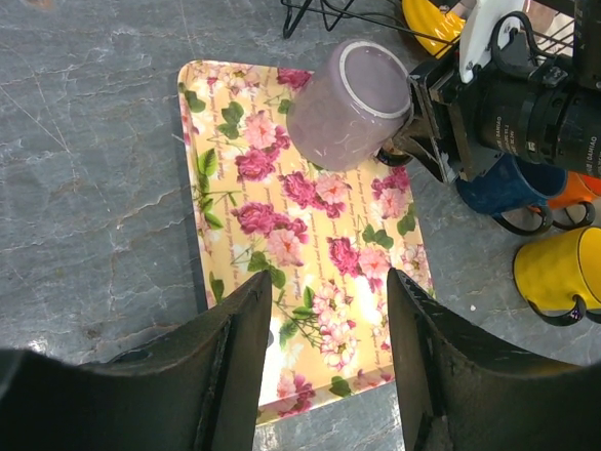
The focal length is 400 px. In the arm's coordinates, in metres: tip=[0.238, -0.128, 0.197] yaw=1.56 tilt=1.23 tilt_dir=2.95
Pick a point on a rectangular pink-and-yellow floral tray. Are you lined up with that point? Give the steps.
Rectangular pink-and-yellow floral tray: pixel (329, 233)
Spot straight below the gripper: (220, 319)
Gap right in the picture ≈ 0.090 m
Gap up in the picture ≈ 0.080 m
Picture right, in the arm's axes = (cos(yaw), sin(yaw)) = (cos(1.56), sin(1.56)) = (0.011, 1.000)
Picture up, in the arm's axes = (-sin(yaw), cos(yaw)) = (-1.000, 0.011)
Move = gap right × picture right + gap up × picture up = 0.090 × (0.011, 1.000) + 0.080 × (-1.000, 0.011) = (-0.079, 0.091) m
Goal = tip + move = (0.238, -0.128) + (-0.079, 0.091) = (0.159, -0.037) m
Length of the move = √((-0.079)² + 0.091²) = 0.121 m
Lined up (within 0.02 m)? 0.121 ≥ 0.02, so no
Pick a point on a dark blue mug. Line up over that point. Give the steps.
Dark blue mug: pixel (516, 182)
Spot straight below the gripper: (220, 319)
Gap right in the picture ≈ 0.263 m
Gap up in the picture ≈ 0.137 m
Picture right, in the arm's axes = (cos(yaw), sin(yaw)) = (cos(1.56), sin(1.56)) = (0.011, 1.000)
Picture up, in the arm's axes = (-sin(yaw), cos(yaw)) = (-1.000, 0.011)
Move = gap right × picture right + gap up × picture up = 0.263 × (0.011, 1.000) + 0.137 × (-1.000, 0.011) = (-0.134, 0.265) m
Goal = tip + move = (0.238, -0.128) + (-0.134, 0.265) = (0.104, 0.137) m
Length of the move = √((-0.134)² + 0.265²) = 0.297 m
Lined up before the move (within 0.02 m)? 0.297 ≥ 0.02, so no
